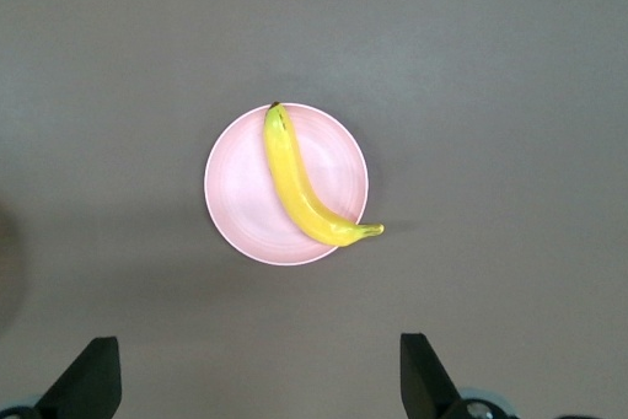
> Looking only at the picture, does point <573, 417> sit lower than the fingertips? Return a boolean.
True.
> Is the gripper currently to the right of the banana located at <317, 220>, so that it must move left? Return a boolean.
false
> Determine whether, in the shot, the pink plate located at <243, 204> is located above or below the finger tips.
In the shot, the pink plate located at <243, 204> is above the finger tips.
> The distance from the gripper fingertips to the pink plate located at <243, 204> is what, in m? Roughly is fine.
That's about 0.43 meters.
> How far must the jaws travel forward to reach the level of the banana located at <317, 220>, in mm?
390 millimeters from the fingertips.
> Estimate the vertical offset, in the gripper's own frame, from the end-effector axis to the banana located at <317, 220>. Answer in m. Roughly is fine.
The gripper should go 0.04 meters down.
